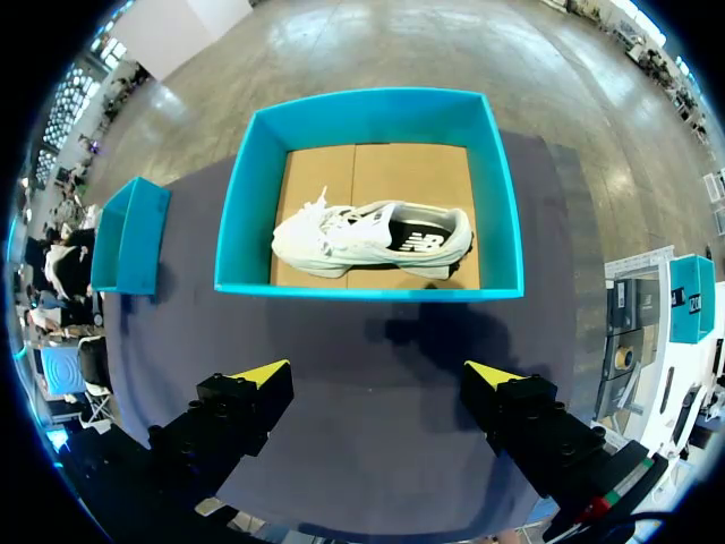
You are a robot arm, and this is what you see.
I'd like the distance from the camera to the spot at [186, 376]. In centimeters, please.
Its depth is about 40 cm.
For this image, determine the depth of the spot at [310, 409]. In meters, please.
Roughly 0.37 m.
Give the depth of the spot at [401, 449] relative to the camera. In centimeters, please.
Roughly 34 cm from the viewpoint.
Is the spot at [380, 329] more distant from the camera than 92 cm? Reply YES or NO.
NO
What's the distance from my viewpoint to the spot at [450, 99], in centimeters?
Roughly 27 cm from the viewpoint.
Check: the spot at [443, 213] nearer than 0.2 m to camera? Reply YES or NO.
NO
